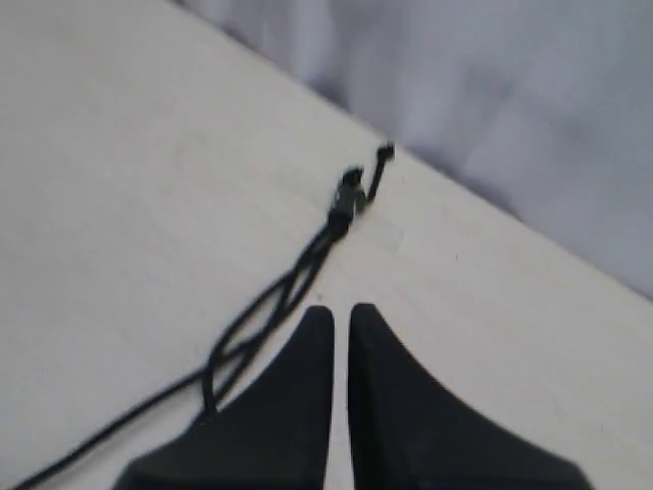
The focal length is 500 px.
As far as I can tell, the spot at pixel (221, 44) is 59.4 cm from the camera.
The estimated depth of the spot at pixel (448, 376) from the camera is 42.3 cm.
The actual distance between the spot at pixel (645, 310) and the spot at pixel (448, 376) is close to 25.1 cm.
